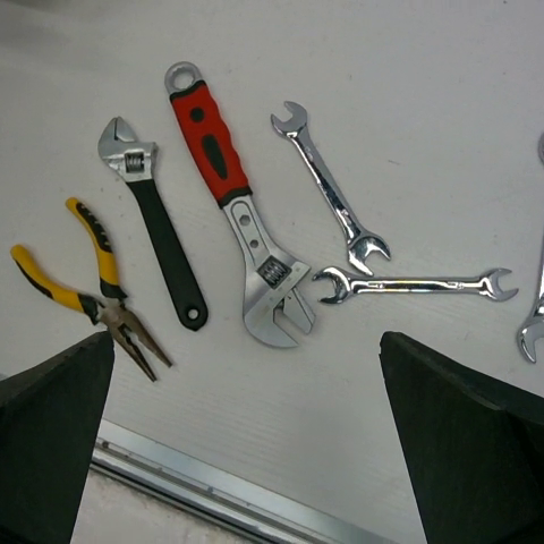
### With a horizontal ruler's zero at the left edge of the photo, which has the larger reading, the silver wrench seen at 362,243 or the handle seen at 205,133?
the silver wrench

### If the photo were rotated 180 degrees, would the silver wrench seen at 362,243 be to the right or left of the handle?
left

